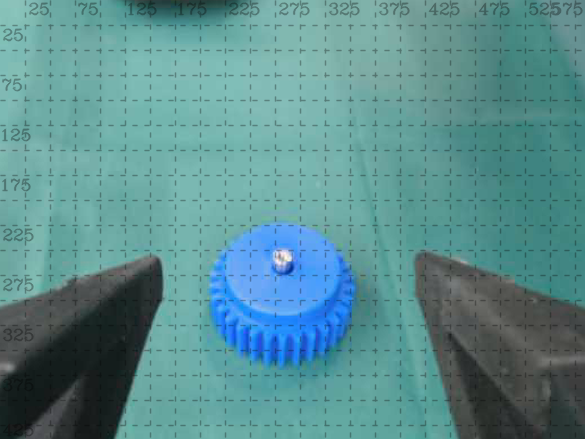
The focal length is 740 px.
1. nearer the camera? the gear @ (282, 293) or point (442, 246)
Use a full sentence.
Checking the gear @ (282, 293) against point (442, 246), the one with less depth is the gear @ (282, 293).
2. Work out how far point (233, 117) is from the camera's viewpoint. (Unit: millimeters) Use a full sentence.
Along the camera's viewing axis, point (233, 117) is 580mm out.
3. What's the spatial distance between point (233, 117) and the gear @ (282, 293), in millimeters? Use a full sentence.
The straight-line distance between point (233, 117) and the gear @ (282, 293) is 197mm.
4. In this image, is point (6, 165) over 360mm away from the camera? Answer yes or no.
Yes.
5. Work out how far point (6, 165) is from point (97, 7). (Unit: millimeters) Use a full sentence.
From point (6, 165) to point (97, 7) it is 204mm.
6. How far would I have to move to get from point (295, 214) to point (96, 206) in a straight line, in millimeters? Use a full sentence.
The distance of point (295, 214) from point (96, 206) is about 140mm.
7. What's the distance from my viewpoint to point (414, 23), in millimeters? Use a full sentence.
The z-distance from the camera to point (414, 23) is 672mm.
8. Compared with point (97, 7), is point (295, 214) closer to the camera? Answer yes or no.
Yes.
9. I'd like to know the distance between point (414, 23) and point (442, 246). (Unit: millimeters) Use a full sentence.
The real-world distance between point (414, 23) and point (442, 246) is approximately 257mm.
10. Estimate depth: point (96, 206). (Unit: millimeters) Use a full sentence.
Point (96, 206) has a depth from the camera of 516mm.
